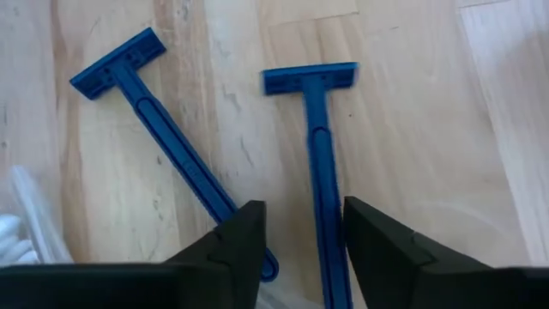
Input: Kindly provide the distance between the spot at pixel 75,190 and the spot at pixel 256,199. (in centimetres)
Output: 6.1cm.
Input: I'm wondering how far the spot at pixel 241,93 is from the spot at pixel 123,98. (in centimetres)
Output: 4.1cm.
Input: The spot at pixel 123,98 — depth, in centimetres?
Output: 9.5cm.
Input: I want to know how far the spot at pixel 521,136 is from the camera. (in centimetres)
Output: 9.9cm.
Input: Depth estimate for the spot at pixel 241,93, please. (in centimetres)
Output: 9.5cm.
